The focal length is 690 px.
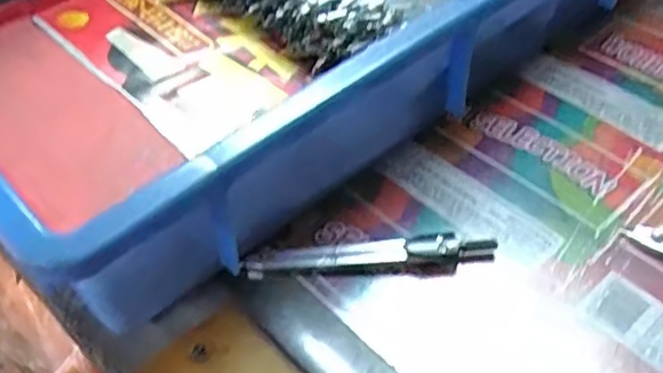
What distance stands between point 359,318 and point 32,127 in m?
0.209

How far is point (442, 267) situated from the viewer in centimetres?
30.9

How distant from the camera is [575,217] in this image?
32.8 centimetres

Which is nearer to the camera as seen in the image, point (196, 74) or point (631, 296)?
point (631, 296)

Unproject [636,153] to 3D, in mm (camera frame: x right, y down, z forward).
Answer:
(158, -17, 355)

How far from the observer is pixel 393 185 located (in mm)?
346

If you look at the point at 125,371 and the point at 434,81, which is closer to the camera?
the point at 125,371

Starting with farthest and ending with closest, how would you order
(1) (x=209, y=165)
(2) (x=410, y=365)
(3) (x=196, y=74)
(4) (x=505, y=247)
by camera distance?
1. (3) (x=196, y=74)
2. (4) (x=505, y=247)
3. (2) (x=410, y=365)
4. (1) (x=209, y=165)

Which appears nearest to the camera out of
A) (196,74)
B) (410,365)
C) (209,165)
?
(209,165)

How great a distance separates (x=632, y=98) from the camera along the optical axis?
15.14 inches

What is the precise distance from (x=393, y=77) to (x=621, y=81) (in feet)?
0.547

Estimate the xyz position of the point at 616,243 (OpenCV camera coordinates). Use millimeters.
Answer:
(132, 26, 316)

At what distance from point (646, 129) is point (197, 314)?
0.825 feet

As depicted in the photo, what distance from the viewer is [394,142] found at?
13.76 inches

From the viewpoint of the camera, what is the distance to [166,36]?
43.5 centimetres

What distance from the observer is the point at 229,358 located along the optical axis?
0.922ft

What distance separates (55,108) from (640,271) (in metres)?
0.311

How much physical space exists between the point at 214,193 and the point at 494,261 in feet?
0.446

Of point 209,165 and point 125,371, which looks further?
point 125,371

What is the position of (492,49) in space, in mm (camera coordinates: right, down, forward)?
(86, -73, 368)

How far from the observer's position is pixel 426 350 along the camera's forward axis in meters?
0.282

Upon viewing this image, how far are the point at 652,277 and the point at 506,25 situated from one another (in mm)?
148

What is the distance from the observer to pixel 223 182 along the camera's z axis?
0.253m
